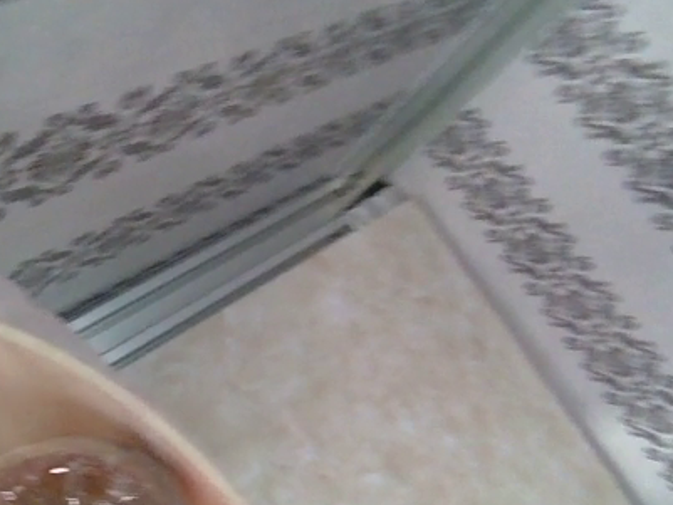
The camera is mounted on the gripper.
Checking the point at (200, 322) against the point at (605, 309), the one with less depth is the point at (200, 322).
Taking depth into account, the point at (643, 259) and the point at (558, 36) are 0.182 metres apart.
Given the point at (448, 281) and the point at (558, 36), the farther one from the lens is the point at (448, 281).
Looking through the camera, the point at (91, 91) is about 0.240 metres away.
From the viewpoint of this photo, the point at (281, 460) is 0.474 metres away.
